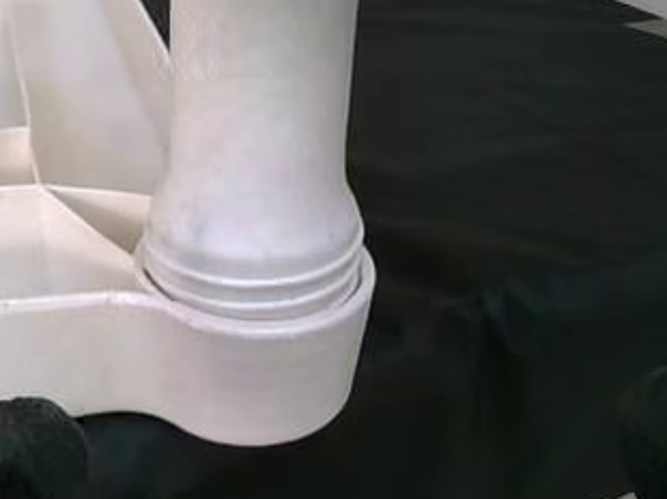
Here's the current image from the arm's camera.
| sensor-to-socket located at [250, 308] distance (centimeters) | 21.7 |
| distant one of the spot at [302, 414], the spot at [646, 246] | spot at [646, 246] |
| the spot at [334, 321] depth value (centimeters) | 22.5 |
| the spot at [224, 164] depth (from camera) (centimeters) | 20.8 |
| the spot at [308, 65] depth (centimeters) | 19.6 |
| the spot at [132, 491] distance from viewpoint (centimeters) | 22.5 |
| the socket located at [250, 308]–the spot at [334, 321] distance (centimeters) | 2.3 |
| line length the spot at [235, 379] to the spot at [132, 491] (centimeters) | 4.1 |
